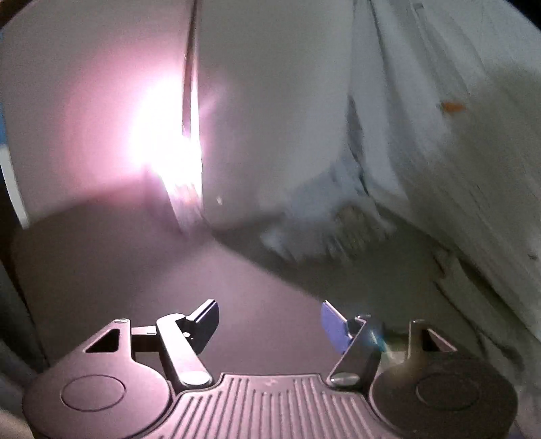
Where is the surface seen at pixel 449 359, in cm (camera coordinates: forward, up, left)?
(5.7, -3.7, -5.5)

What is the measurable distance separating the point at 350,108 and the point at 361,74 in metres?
0.093

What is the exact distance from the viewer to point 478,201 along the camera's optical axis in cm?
40.8

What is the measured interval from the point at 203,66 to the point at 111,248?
327 millimetres

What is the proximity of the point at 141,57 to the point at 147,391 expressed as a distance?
42.0 cm

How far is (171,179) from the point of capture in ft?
1.269

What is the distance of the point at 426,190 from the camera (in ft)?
1.679

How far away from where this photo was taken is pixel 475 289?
41.7cm

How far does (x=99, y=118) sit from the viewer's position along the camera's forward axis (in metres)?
0.295

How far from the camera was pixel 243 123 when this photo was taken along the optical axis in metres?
0.396

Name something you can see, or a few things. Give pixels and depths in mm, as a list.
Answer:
- bright glare (166, 142): 363 mm
- white garment (440, 142): 428 mm

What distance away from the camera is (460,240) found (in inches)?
19.20

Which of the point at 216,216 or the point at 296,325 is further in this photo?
the point at 216,216

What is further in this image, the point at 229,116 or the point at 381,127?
the point at 381,127

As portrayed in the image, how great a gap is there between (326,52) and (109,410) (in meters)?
0.587

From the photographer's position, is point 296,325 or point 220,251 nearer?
point 296,325

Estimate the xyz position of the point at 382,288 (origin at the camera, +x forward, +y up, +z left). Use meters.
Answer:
(0.400, -0.081, -0.194)

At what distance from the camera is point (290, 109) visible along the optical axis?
43.6 centimetres
